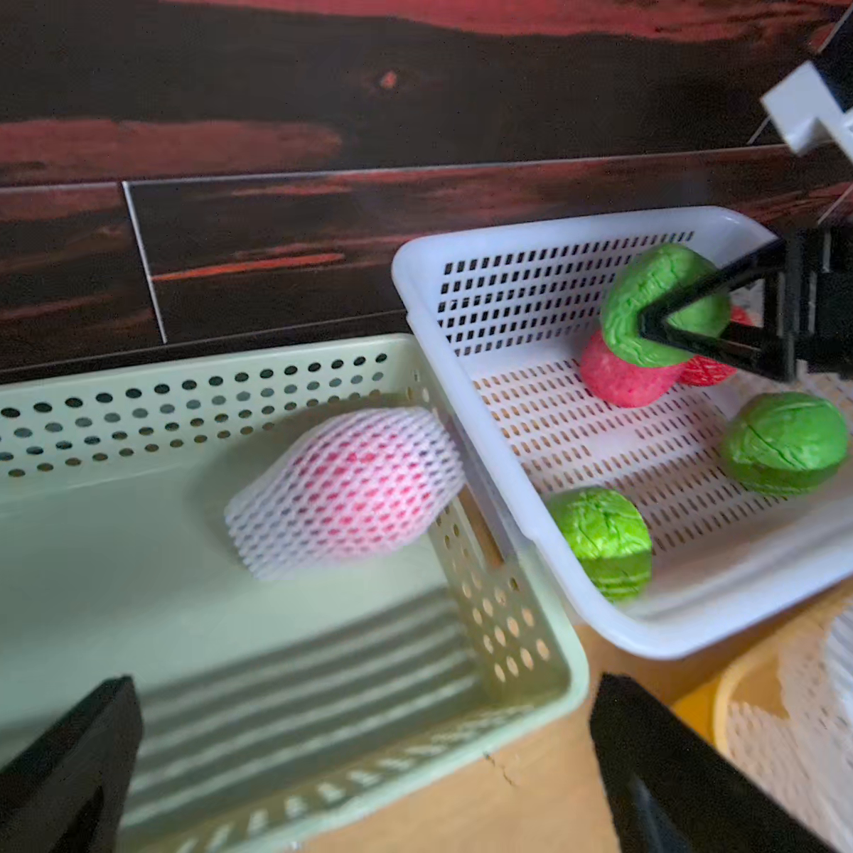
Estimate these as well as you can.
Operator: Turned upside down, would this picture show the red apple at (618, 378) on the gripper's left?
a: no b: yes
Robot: b
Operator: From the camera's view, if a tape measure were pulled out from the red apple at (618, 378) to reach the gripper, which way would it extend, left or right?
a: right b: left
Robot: b
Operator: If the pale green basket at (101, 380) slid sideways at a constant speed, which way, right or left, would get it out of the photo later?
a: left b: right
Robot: b
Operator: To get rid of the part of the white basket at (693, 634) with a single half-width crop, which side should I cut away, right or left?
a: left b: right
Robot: b
